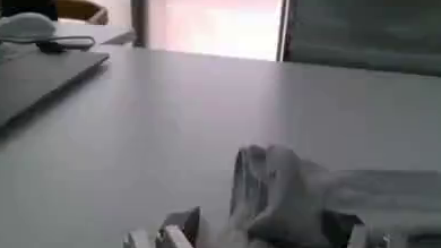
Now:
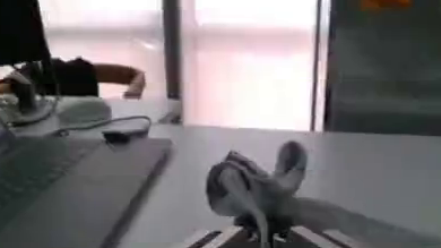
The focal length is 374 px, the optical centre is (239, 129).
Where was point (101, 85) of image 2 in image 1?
[61, 19]
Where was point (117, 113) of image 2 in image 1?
[61, 33]
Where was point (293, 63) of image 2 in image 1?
[260, 7]
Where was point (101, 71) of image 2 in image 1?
[61, 5]
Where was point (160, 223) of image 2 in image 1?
[75, 116]
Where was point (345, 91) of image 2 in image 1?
[309, 38]
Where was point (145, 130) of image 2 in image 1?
[85, 46]
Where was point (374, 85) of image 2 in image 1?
[339, 35]
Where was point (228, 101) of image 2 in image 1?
[195, 46]
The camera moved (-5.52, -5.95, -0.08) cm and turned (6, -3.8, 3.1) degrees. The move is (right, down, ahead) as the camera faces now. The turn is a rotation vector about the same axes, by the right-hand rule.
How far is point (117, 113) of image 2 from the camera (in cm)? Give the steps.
Same point in image 1: (61, 33)
Lens distortion: small
With the camera's turn undone = (61, 33) rotated by (-6, 3.8, -3.1) degrees = (90, 84)
Shift in y = 84 − 113 = -29 px
Pixels from centre = 84 − 129 = -45 px
Depth = (focal length × move down − pixels from centre × move ahead) / shift = (374 × (-5.95) − (-45) × (-0.08)) / (-29) = (-2225.3 − 3.6) / (-29) = -2228.9 / (-29) = 76.9 cm
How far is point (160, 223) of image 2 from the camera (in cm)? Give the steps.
Same point in image 1: (75, 116)
Lens distortion: small
With the camera's turn undone = (75, 116) rotated by (-6, 3.8, -3.1) degrees = (104, 163)
Shift in y = 163 − 223 = -60 px
Pixels from centre = 163 − 129 = 34 px
Depth = (focal length × move down − pixels from centre × move ahead) / shift = (374 × (-5.95) − 34 × (-0.08)) / (-60) = (-2225.3 − (-2.72)) / (-60) = -2222.58 / (-60) = 37.0 cm
